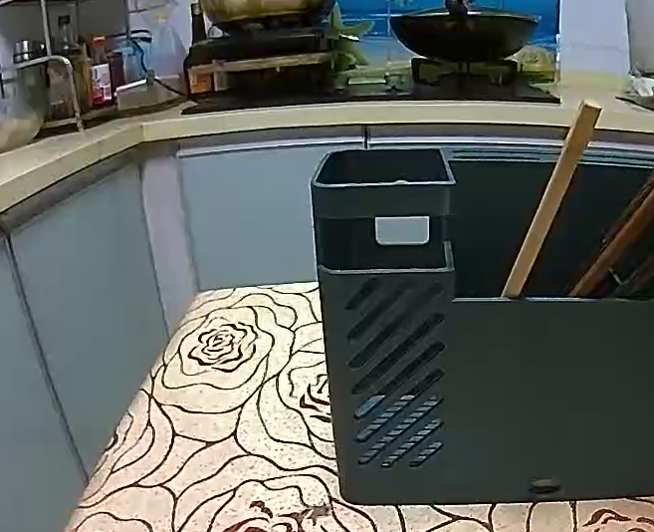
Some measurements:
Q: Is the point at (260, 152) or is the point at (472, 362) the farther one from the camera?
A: the point at (260, 152)
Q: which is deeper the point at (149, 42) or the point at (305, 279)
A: the point at (149, 42)
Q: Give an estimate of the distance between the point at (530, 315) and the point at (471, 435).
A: 6.7 cm
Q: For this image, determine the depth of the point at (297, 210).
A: 117.3 cm
